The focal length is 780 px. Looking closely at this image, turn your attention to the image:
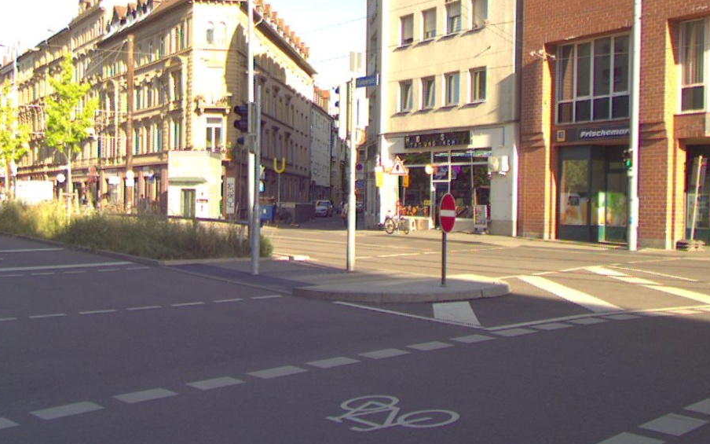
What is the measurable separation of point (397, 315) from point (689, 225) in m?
23.5

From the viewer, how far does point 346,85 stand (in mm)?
16252

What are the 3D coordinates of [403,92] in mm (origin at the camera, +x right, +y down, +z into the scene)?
(2124, -5893, 37979)

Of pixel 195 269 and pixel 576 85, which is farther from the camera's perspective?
pixel 576 85

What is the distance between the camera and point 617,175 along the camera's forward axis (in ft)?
116

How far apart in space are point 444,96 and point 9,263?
22768mm

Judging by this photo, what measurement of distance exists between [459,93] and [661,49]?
9807mm

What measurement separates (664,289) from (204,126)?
4435cm

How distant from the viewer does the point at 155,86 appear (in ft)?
198

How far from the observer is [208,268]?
16517 millimetres

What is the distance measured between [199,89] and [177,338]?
159ft

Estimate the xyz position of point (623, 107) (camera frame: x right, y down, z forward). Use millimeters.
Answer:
(9234, -3948, 30112)

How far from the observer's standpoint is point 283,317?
10.2 metres

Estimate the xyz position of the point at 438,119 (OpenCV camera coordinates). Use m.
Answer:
(3.54, -4.40, 36.00)

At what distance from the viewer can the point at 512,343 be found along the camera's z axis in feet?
28.6

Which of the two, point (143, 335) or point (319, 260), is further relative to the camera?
point (319, 260)

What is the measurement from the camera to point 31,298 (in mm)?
11845

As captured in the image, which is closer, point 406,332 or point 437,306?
point 406,332

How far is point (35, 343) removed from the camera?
27.0ft

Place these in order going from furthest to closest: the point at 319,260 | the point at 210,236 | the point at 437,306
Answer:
the point at 319,260 > the point at 210,236 > the point at 437,306

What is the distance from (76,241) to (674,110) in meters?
19.7

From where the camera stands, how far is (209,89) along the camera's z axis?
5584cm

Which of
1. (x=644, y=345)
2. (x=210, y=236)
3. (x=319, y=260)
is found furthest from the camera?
(x=319, y=260)
